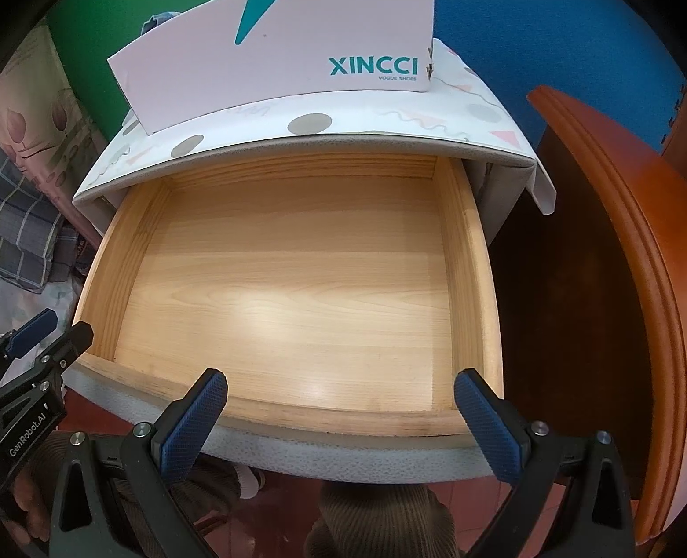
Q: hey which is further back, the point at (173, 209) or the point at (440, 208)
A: The point at (173, 209).
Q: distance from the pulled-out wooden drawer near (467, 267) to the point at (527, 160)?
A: Approx. 9.4 cm.
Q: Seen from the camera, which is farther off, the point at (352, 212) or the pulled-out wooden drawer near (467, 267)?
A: The point at (352, 212).
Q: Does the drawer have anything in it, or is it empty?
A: The drawer is empty.
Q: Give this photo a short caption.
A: Gripper above a bedside wooden drawer
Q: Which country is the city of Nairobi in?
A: Kenya
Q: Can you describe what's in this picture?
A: Black gripper jaws with blue pads reach toward a pulled-out light wood drawer, with a white XINCCI box on a patterned cloth above it and a reddish-brown wooden panel to the right.
